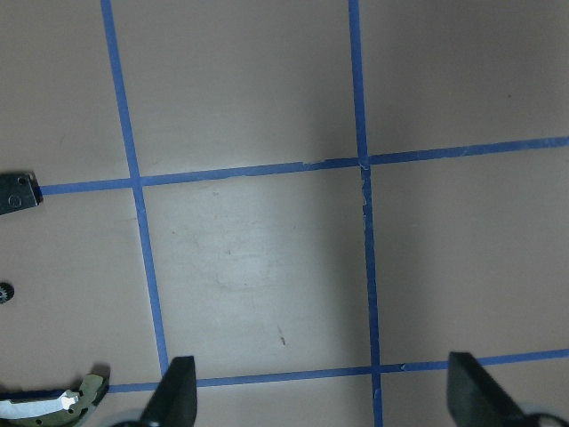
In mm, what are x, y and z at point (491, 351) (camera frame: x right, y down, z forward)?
(233, 156, 469)

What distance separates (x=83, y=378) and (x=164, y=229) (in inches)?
8.24

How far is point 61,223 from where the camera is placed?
1.466 feet

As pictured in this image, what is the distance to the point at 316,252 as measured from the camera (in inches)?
17.68

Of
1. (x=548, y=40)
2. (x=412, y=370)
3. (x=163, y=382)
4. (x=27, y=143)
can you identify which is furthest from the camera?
(x=412, y=370)

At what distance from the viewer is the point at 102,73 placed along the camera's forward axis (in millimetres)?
416

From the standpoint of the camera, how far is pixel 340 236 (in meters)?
0.445

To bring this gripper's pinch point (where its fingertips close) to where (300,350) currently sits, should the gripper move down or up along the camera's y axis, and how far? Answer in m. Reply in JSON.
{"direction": "down", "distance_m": 0.098}

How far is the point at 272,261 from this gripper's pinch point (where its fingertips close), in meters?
0.293

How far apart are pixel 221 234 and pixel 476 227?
0.273 m

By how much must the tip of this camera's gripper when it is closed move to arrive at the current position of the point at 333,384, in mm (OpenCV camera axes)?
(42, 140, 320)

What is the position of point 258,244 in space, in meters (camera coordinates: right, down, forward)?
(-0.031, 0.032, 0.448)

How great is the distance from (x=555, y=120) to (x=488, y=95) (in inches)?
2.92

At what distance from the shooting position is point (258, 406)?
0.487 m

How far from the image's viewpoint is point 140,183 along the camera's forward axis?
437mm

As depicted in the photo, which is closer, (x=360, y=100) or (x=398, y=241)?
(x=360, y=100)

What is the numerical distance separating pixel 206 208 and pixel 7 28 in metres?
0.266

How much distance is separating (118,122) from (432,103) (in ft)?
1.053

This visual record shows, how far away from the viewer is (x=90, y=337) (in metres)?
0.473

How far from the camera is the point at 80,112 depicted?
423mm

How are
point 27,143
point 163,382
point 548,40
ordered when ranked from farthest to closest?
point 27,143 > point 548,40 > point 163,382

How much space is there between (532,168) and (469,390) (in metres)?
0.375

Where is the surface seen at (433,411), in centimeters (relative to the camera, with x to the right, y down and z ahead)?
(17.2, 23.1, 48.5)

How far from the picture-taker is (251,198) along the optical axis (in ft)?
1.439

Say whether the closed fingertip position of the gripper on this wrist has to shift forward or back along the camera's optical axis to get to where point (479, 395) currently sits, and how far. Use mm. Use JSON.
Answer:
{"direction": "back", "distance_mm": 40}

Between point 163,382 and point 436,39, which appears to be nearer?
point 163,382

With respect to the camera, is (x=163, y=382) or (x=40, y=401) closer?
(x=163, y=382)
